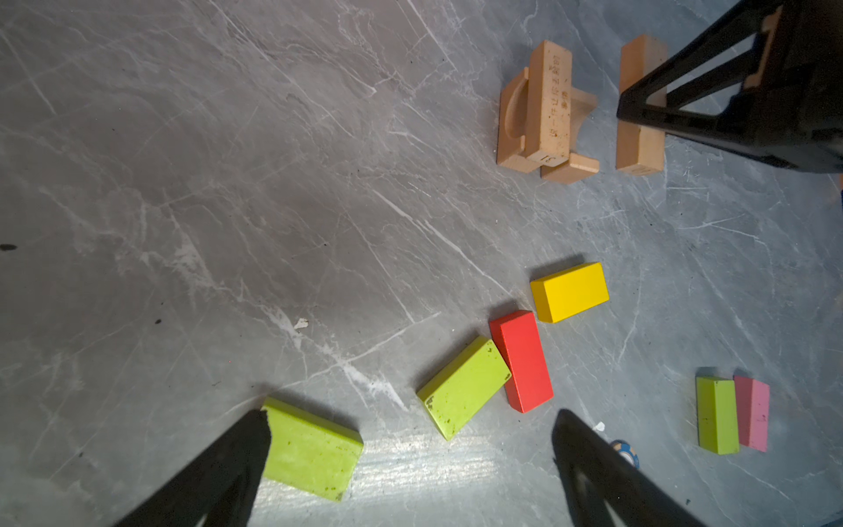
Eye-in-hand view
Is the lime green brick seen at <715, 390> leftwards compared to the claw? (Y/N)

N

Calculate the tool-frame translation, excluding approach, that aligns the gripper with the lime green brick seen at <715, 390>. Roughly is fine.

Go 28 cm right and 14 cm down.

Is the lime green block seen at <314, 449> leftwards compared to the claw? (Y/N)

Y

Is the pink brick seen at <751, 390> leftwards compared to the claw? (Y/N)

N

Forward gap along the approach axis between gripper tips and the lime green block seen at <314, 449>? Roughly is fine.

About 4 cm, forward only.

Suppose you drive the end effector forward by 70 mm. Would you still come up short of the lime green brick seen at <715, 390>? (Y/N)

Y

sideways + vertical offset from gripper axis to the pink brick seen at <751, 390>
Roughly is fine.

Move the gripper 33 cm right and 15 cm down.

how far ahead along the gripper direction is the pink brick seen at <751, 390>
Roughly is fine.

14 cm.

